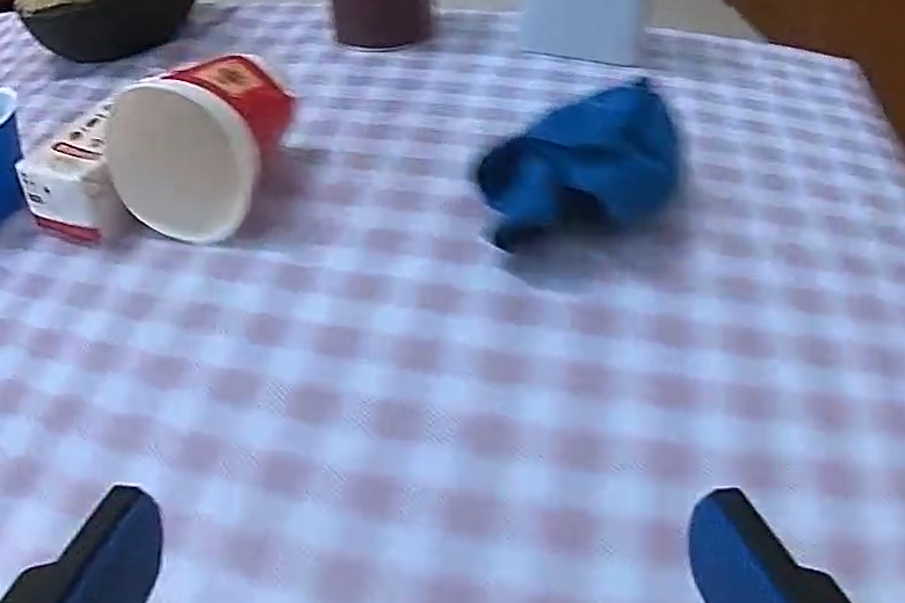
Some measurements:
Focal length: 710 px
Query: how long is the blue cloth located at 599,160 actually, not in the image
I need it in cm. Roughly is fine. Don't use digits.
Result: Eight centimetres
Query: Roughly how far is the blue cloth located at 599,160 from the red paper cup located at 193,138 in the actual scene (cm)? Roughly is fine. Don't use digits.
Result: Sixteen centimetres
